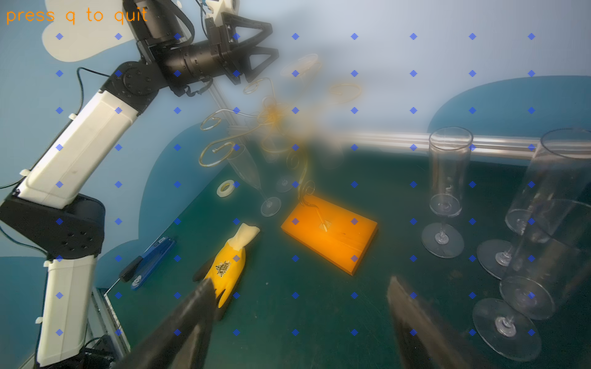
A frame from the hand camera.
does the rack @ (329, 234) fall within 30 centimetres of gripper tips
no
